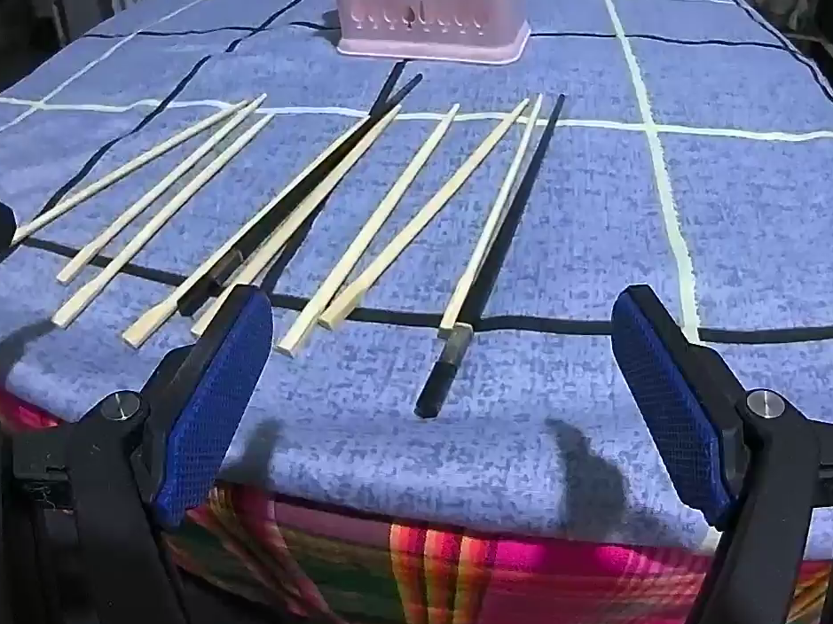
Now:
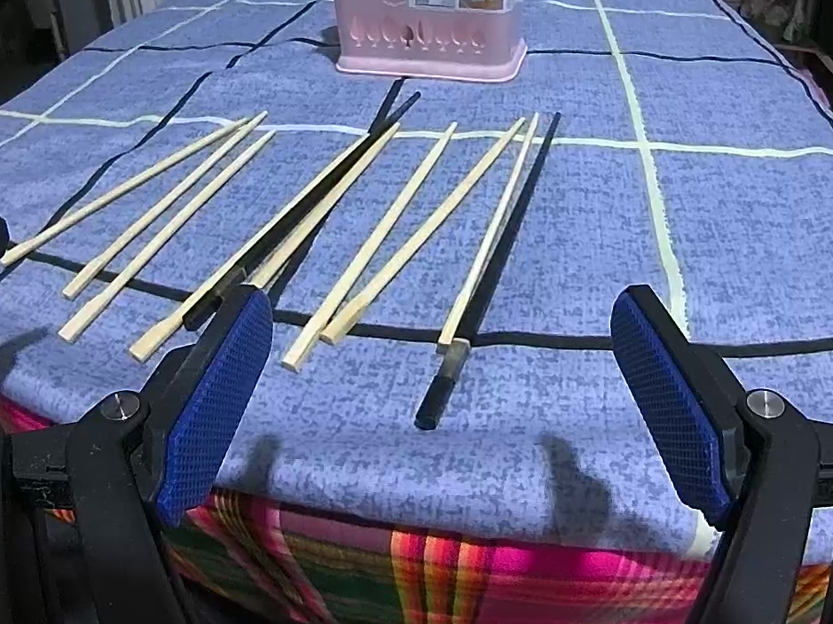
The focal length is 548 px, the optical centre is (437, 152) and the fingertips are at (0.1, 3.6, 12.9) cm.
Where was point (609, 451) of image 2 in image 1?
[618, 440]
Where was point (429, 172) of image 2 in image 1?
[431, 154]
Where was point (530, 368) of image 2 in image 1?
[534, 353]
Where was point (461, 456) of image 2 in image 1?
[462, 446]
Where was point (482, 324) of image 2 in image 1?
[485, 308]
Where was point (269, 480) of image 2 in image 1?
[262, 471]
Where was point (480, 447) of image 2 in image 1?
[482, 435]
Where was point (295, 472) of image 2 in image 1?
[289, 462]
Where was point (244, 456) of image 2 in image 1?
[238, 446]
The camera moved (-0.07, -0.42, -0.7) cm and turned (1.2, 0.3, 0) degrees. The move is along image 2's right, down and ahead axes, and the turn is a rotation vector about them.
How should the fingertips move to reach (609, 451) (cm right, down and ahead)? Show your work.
Same point in image 1: (618, 440)
Lens distortion: too large to triangulate
Estimated depth ≈ 13.6 cm
Right of the camera ≈ 5.0 cm
Down from the camera ≈ 8.7 cm
From the fingertips = (right, down, depth) - fingertips = (5.0, 8.7, 13.6) - (0.1, 3.6, 12.9) = (4.9, 5.1, 0.7) cm
If I closed now, would that point be between the fingertips? no
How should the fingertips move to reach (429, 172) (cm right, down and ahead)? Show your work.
Same point in image 1: (431, 154)
Lens distortion: small
Corrected for the turn = (431, 154) rotated by (-1.2, -0.3, 0) degrees = (428, 165)
Shift in y = 165 - 172 = -7 px, too small to triangulate
Estimated depth ≈ 30.1 cm
Right of the camera = (x - centre x) · depth / focal length = (429 - 437) · 30.1 / 548 = -0.4 cm
Down from the camera = (y - centre y) · depth / focal length = (172 - 152) · 30.1 / 548 = 1.1 cm
From the fingertips = (right, down, depth) - fingertips = (-0.4, 1.1, 30.1) - (0.1, 3.6, 12.9) = (-0.5, -2.5, 17.2) cm
If I closed now, would that point be between the fingertips? no
